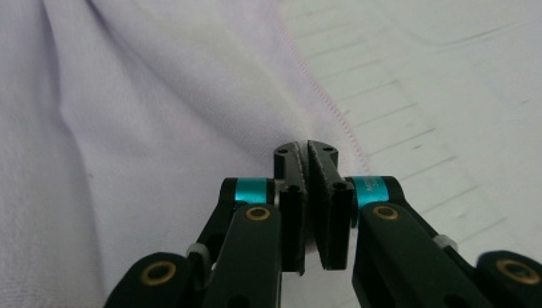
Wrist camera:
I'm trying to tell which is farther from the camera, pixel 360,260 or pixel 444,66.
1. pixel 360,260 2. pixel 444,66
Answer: 2
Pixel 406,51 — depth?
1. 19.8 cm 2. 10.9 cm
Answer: 1
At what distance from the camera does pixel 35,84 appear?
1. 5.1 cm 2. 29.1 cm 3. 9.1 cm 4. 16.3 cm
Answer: 4
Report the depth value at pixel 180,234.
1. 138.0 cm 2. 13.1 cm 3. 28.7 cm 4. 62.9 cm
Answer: 2
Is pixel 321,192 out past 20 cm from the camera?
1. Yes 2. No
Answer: 2
